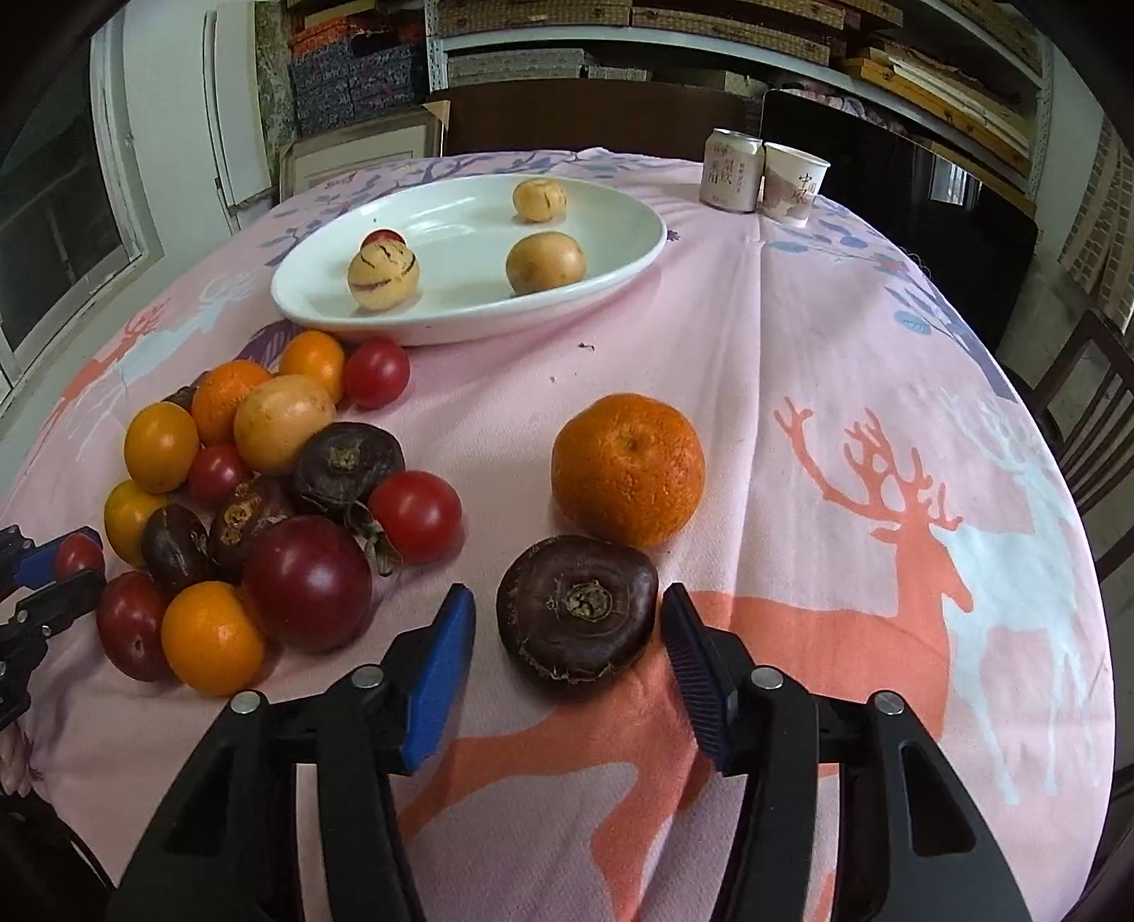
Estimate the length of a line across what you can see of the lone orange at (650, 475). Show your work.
True size: about 4.5 cm
Edges: (553, 446), (703, 492)
Size in the image = sqrt((703 - 553)^2 + (492 - 446)^2) = 157 px
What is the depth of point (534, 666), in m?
0.100
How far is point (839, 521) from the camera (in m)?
0.142
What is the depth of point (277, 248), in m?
0.335
